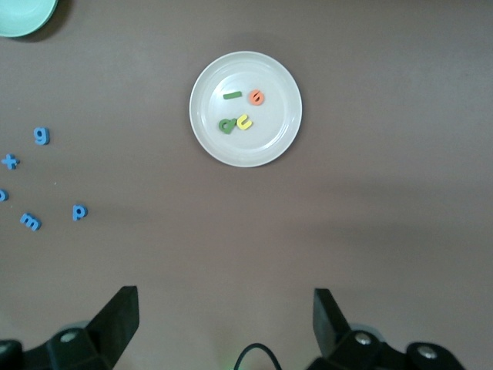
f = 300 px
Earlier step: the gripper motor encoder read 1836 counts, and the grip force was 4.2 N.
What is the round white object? It is a plate with a few small colourful pieces on it.
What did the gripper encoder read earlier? The gripper motor encoder read 1836 counts.
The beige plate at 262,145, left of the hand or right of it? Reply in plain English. I'd say right.
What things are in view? In view are a white plate with green, yellow and orange pieces, several blue letters and a plus sign, part of a teal dish, two black robot parts and a black cable-like loop on a grey-brown surface.
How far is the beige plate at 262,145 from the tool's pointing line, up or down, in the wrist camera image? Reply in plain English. It's 9.0 centimetres up.
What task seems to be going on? The robot seems to be sorting small letter and symbol pieces, perhaps by moving some onto a dish.
